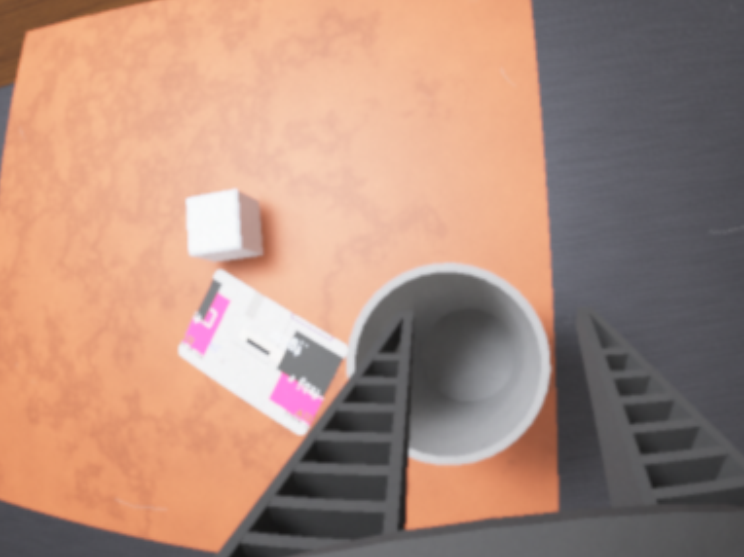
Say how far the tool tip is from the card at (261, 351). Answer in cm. 22.2 centimetres.
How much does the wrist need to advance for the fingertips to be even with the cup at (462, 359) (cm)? 12.3 centimetres.
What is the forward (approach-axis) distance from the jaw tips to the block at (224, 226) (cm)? 15.7 centimetres.
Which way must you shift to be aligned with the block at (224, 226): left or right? Left.
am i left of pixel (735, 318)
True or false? True.
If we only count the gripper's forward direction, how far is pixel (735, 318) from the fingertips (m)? 0.122 metres.
